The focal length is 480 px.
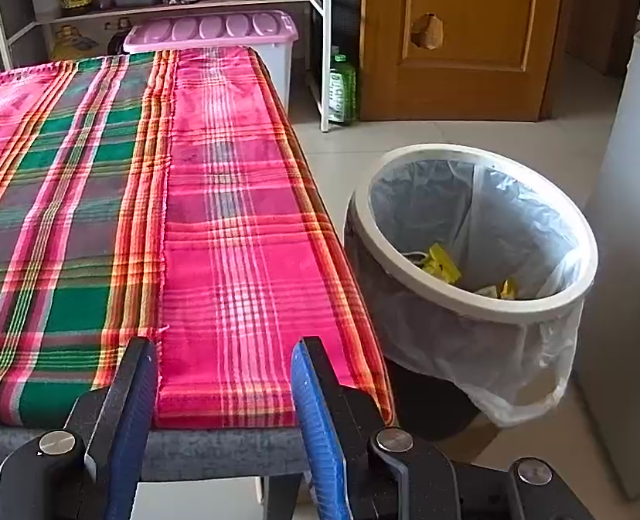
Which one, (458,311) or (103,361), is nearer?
(103,361)

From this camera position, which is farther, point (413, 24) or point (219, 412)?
point (413, 24)

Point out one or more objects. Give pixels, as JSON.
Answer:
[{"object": "lined bin", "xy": [564, 291]}]

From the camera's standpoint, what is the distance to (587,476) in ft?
2.241

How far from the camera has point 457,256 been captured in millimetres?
562

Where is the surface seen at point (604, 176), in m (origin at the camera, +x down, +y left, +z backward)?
(-0.135, -0.515, -0.727)

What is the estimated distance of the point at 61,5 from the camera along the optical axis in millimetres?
1294

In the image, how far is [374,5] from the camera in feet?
4.336

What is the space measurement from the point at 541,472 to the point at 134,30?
5.309 feet

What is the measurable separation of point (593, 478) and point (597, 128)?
1622 millimetres

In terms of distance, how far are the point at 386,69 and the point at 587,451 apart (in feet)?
4.095

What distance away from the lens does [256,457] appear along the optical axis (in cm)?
21.2

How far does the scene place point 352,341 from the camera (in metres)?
0.251

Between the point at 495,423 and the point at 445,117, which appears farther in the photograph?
the point at 445,117

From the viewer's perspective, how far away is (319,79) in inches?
61.75

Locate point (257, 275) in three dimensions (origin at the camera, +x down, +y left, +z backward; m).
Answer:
(0.009, 0.037, -0.282)

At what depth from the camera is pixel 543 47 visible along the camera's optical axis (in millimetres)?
1507

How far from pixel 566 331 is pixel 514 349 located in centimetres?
7.7
